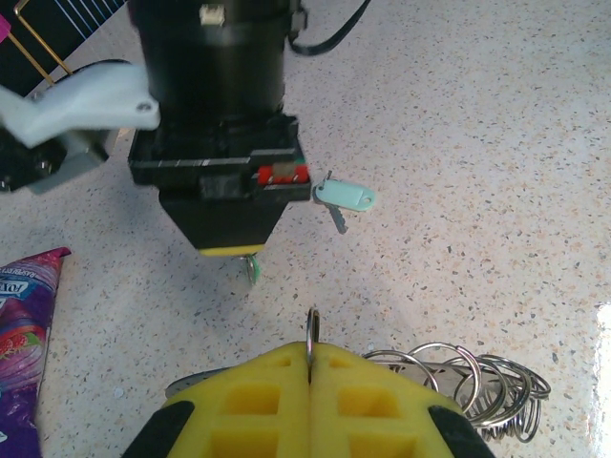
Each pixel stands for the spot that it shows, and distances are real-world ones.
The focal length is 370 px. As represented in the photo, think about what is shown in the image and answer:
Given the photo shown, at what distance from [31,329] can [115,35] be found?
1.610ft

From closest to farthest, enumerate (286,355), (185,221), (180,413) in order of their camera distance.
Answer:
(180,413) < (286,355) < (185,221)

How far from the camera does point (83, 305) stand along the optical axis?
0.988 ft

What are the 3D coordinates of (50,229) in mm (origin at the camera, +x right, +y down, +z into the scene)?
(-252, 1, 363)

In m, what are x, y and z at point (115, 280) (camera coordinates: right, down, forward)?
(-0.158, 0.043, 0.308)

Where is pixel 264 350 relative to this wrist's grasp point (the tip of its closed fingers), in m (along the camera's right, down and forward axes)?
(-0.028, 0.046, 0.152)

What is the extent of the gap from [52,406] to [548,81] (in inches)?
18.20

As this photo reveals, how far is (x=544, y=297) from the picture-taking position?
0.221 metres

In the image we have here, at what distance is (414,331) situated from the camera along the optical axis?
229mm

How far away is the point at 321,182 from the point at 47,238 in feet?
0.891

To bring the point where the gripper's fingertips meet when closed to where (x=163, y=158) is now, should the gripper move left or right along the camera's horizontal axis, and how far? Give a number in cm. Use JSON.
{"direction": "left", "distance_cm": 5.2}

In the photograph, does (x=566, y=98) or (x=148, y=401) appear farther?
(x=566, y=98)

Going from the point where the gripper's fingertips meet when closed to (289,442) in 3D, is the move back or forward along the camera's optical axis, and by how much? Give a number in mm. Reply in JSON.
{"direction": "back", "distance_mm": 38}

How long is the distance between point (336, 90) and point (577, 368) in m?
0.301

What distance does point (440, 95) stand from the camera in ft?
1.098

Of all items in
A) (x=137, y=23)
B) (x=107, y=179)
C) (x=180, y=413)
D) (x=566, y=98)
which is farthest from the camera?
(x=107, y=179)

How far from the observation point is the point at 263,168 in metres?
0.141

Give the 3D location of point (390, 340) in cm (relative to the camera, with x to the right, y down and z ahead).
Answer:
(5.3, 6.9, 23.0)

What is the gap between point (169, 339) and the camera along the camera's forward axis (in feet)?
0.873

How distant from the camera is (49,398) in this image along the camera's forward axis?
263 mm

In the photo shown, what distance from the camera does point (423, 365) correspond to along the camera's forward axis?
20.5cm

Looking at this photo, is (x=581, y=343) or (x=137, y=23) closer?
(x=137, y=23)

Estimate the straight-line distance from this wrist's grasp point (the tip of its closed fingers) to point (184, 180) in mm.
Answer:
79

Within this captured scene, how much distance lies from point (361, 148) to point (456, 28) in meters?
0.187

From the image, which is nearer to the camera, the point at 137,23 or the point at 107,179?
the point at 137,23

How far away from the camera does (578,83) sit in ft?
0.999

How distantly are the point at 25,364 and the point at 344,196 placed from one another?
26.2 cm
